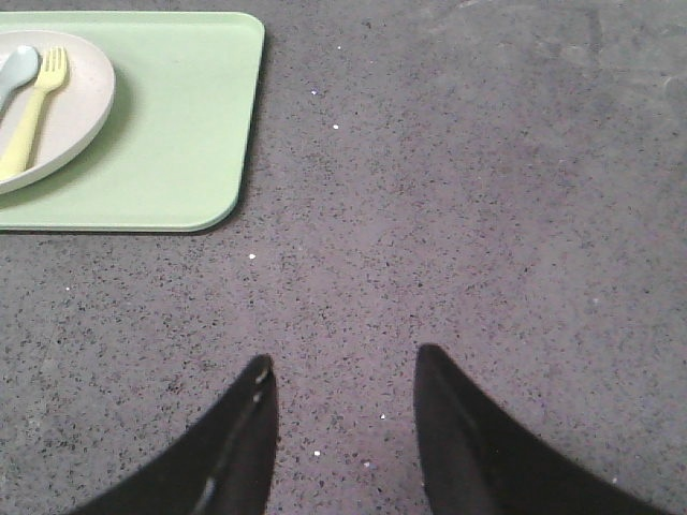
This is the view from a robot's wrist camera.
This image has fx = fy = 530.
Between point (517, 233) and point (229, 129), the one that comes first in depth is point (517, 233).
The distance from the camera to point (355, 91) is 47 cm.
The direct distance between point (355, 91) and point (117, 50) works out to 23 cm.
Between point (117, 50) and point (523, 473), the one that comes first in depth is point (523, 473).
